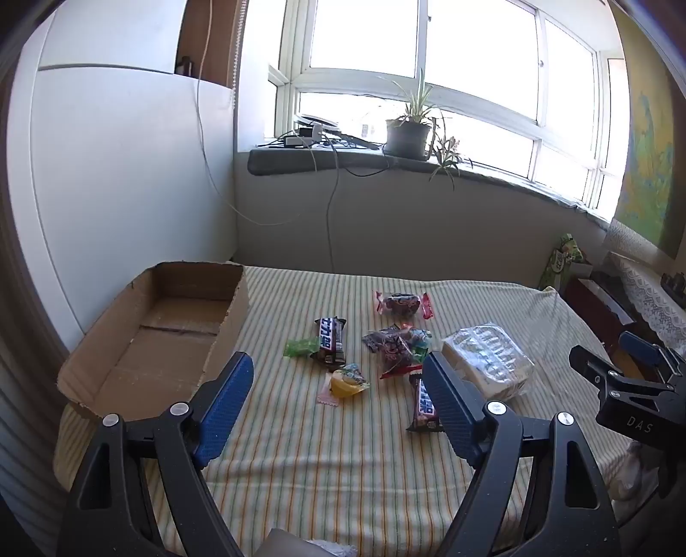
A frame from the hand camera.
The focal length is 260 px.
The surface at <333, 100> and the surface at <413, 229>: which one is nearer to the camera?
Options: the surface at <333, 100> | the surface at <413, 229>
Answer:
the surface at <413, 229>
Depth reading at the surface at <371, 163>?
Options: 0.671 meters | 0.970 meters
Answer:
0.671 meters
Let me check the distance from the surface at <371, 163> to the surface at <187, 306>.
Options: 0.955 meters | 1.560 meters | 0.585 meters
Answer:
0.585 meters
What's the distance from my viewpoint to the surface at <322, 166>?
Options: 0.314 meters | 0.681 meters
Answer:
0.681 meters
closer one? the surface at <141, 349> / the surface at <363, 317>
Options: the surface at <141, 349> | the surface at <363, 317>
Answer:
the surface at <141, 349>
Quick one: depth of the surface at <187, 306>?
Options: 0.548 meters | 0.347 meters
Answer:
0.347 meters
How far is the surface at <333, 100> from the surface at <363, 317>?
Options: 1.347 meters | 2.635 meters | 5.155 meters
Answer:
1.347 meters
